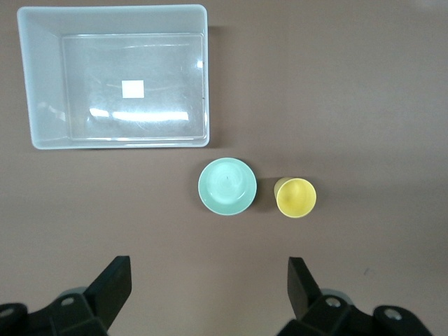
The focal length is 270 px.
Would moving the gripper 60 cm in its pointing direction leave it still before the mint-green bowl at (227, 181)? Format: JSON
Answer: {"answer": false}
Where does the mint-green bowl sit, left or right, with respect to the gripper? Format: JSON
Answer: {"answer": "right"}
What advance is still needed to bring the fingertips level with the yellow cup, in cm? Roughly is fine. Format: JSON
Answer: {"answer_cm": 40}
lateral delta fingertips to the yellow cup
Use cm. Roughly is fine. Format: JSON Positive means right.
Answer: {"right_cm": 15}
